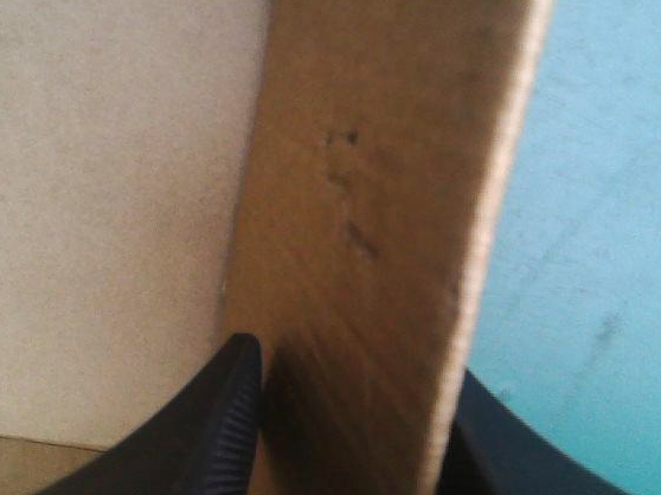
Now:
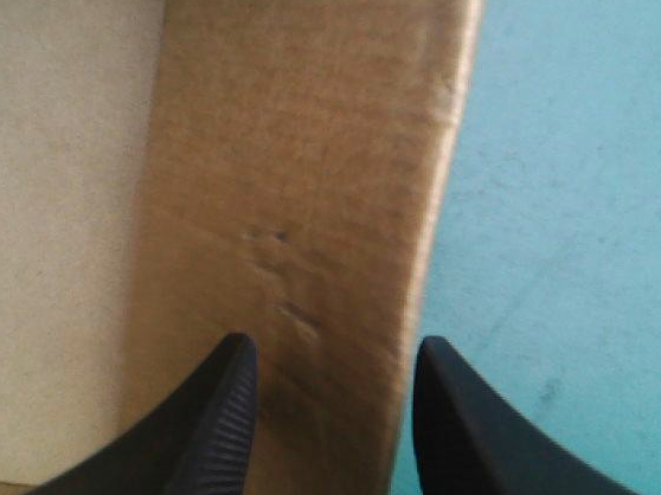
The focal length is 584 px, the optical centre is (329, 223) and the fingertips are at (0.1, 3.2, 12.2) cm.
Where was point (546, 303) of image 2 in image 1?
[610, 227]
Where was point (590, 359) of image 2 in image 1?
[658, 292]
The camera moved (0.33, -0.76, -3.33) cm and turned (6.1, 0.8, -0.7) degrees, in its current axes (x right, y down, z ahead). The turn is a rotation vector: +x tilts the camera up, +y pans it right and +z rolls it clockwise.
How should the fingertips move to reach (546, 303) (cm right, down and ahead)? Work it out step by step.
Match in image 1: (610, 227)
Lens distortion: small
With the camera's turn undone = (610, 227) rotated by (-6.1, -0.8, 0.7) degrees = (601, 293)
Disparity in x = 601 - 546 = 55 px
Pixels from centre = 601 - 329 = 272 px
Depth = (focal length * move right - pixels from centre * move ahead) / disparity = (584 * 0.33 - 272 * (-3.33)) / 55 = (192.72 - (-905.76)) / 55 = 1098.48 / 55 = 20.0 cm
Right of the camera = (x - centre x) * depth / focal length = (546 - 329) * 20.0 / 584 = 7.4 cm
Down from the camera = (y - centre y) * depth / focal length = (303 - 223) * 20.0 / 584 = 2.7 cm
From the fingertips = (right, down, depth) - fingertips = (7.4, 2.7, 20.0) - (0.1, 3.2, 12.2) = (7.3, -0.5, 7.8) cm
Between the fingers? no
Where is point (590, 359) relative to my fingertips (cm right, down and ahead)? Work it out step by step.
Match in image 1: (658, 292)
Lens distortion: small
With the camera's turn undone = (658, 292) rotated by (-6.1, -0.8, 0.7) degrees = (652, 359)
Disparity in x = 652 - 590 = 62 px
Pixels from centre = 652 - 329 = 323 px
Depth = (focal length * move right - pixels from centre * move ahead) / disparity = (584 * 0.33 - 323 * (-3.33)) / 62 = (192.72 - (-1075.59)) / 62 = 1268.31 / 62 = 20.5 cm
Right of the camera = (x - centre x) * depth / focal length = (590 - 329) * 20.5 / 584 = 9.2 cm
Down from the camera = (y - centre y) * depth / focal length = (359 - 223) * 20.5 / 584 = 4.8 cm
From the fingertips = (right, down, depth) - fingertips = (9.2, 4.8, 20.5) - (0.1, 3.2, 12.2) = (9.1, 1.6, 8.3) cm
Between the fingers? no
